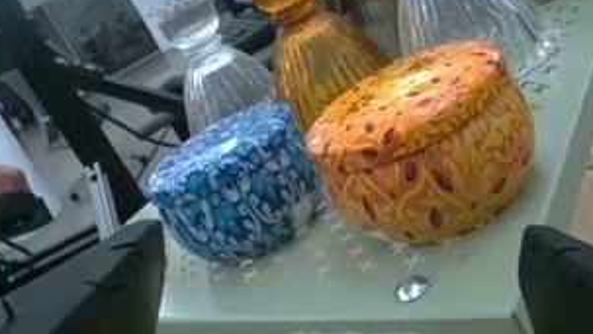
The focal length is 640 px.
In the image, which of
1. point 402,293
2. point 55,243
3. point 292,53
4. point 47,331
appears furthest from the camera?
point 55,243

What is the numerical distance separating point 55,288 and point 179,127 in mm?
793

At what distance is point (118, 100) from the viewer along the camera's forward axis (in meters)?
0.796

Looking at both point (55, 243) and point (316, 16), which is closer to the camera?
point (316, 16)

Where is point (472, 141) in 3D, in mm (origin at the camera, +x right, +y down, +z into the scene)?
(51, -8, 186)

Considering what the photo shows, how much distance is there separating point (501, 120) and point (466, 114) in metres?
0.014

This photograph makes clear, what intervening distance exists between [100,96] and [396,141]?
0.669 m

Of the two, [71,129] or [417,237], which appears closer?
[417,237]

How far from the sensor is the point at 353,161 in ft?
0.622

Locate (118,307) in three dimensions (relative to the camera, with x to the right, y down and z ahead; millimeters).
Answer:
(-24, 19, 84)

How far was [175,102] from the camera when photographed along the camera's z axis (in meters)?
0.807

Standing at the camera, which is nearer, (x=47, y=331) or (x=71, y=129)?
(x=47, y=331)

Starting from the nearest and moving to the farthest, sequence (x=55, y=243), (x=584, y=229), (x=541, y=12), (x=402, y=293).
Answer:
(x=402, y=293) < (x=541, y=12) < (x=584, y=229) < (x=55, y=243)

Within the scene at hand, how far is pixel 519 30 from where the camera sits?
0.963 ft

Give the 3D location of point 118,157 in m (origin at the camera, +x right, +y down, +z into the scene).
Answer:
(-0.228, -0.013, 0.808)

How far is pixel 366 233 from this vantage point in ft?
0.743

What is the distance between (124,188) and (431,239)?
665 mm

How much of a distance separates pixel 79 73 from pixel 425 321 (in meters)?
0.686

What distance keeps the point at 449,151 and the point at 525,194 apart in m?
0.037

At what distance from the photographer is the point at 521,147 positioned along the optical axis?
0.197 metres

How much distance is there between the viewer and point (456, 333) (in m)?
0.171

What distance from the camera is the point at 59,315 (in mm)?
71

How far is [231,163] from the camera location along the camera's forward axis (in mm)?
229
